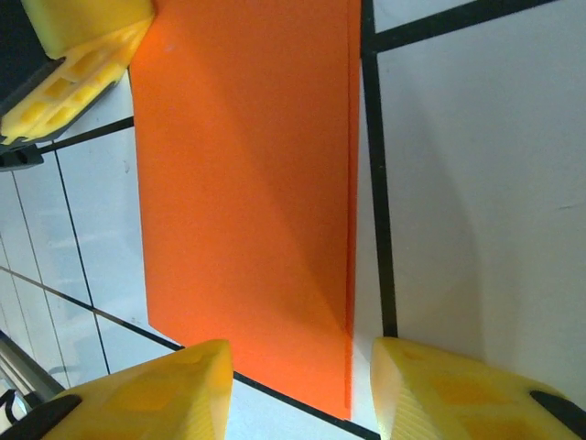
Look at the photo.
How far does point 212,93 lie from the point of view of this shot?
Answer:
11.0 centimeters from the camera.
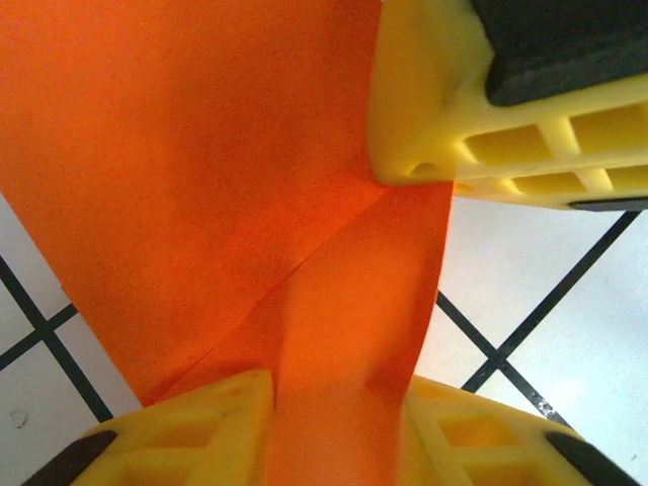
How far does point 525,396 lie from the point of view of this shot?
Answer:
12.3 centimeters from the camera.
